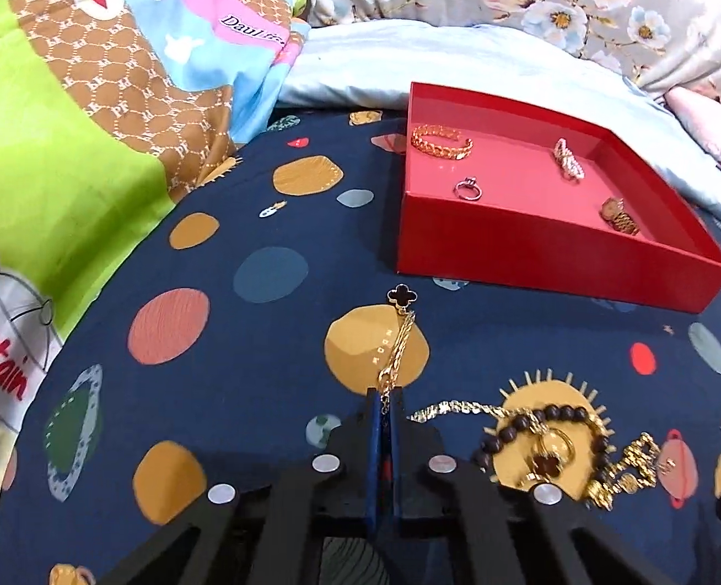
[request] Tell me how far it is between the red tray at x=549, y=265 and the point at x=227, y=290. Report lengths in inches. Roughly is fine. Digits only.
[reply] 7
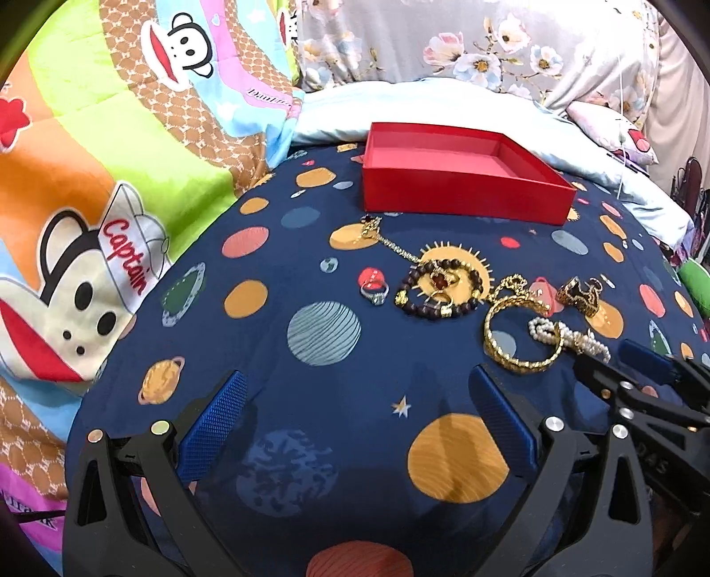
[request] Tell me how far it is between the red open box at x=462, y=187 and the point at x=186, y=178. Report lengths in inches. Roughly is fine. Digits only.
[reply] 12
